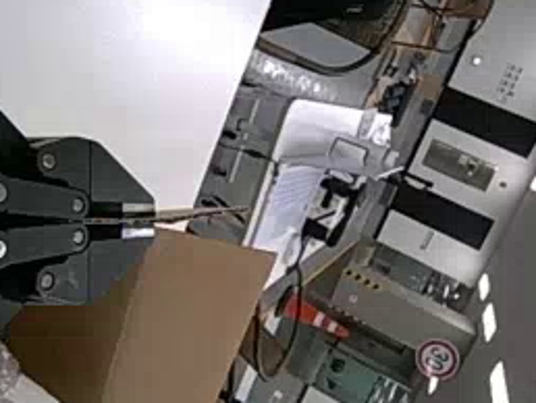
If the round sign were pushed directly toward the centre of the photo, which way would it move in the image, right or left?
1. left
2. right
1
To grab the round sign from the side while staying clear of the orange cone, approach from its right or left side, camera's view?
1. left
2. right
2
